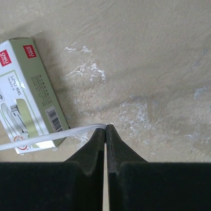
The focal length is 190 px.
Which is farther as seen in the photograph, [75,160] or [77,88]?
[77,88]

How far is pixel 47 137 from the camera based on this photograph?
0.191 m

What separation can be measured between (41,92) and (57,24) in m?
0.068

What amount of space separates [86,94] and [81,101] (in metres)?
0.011

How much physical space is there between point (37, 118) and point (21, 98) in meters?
0.024

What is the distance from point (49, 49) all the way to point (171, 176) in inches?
7.51

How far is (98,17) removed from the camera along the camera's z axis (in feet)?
0.558

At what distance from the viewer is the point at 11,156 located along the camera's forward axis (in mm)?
276

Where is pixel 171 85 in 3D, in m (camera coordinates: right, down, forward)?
(0.059, -0.018, 0.169)

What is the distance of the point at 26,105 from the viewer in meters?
0.185

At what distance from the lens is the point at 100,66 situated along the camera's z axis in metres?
0.185

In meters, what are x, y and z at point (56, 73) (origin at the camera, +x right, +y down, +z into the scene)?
(-0.052, -0.034, 0.203)

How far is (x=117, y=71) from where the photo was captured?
0.181 m

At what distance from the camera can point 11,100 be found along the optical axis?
0.189 m

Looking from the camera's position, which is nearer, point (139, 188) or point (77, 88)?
point (139, 188)

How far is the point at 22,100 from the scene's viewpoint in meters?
0.185
